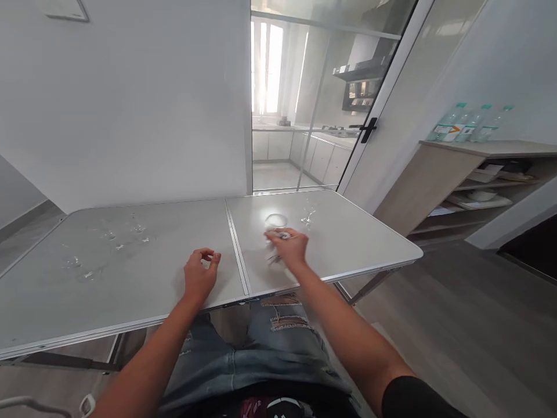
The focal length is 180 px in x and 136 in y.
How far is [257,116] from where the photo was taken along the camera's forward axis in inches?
119.07

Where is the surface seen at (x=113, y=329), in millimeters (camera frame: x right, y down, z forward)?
(-350, 337, 357)

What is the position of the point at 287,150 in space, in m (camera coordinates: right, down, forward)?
(0.132, -1.292, 3.016)

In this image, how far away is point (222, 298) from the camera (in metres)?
0.441

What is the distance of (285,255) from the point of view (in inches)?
16.87

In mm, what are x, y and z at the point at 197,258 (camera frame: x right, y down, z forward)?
(-197, 159, 424)

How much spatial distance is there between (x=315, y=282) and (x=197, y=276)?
0.267 meters

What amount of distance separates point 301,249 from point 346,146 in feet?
6.526

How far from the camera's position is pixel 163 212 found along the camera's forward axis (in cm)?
69.9

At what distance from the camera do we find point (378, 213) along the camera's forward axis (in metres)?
1.399

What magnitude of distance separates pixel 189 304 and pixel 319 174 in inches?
93.10

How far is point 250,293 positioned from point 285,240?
0.668 feet

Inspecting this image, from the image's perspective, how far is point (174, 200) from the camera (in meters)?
0.706

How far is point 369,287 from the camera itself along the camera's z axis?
876mm

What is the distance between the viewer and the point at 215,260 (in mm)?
446

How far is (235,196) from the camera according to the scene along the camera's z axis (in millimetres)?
830
